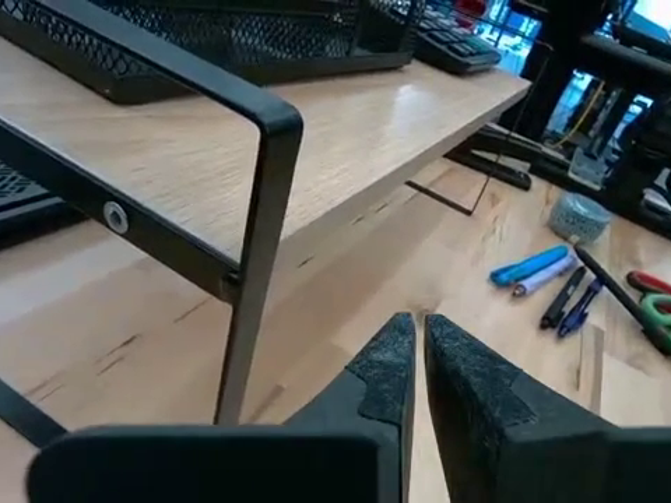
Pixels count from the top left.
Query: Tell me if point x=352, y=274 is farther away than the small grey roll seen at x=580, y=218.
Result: no
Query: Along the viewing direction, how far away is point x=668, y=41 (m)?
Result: ~0.805 m
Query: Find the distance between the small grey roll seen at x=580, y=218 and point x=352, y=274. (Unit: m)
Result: ~0.297 m
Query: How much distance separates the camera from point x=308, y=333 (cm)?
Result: ~28.7 cm
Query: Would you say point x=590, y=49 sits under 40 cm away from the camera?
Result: no
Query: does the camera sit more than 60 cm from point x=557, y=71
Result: yes
